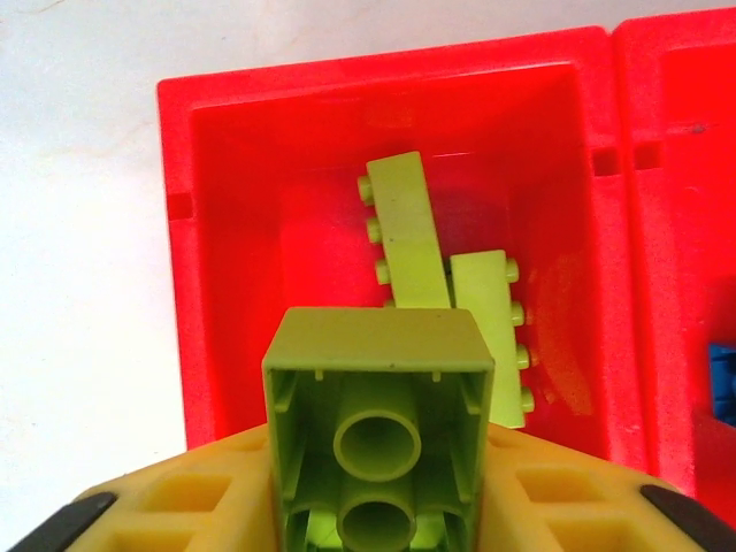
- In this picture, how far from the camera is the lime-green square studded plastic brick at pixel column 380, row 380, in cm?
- about 7.2 cm
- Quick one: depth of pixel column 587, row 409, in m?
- about 0.122 m
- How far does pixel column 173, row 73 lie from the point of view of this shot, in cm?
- about 19.9 cm
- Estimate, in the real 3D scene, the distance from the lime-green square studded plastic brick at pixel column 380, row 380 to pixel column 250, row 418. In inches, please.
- about 3.4 in
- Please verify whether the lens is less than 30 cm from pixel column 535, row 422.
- yes
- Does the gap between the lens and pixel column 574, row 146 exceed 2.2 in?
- yes
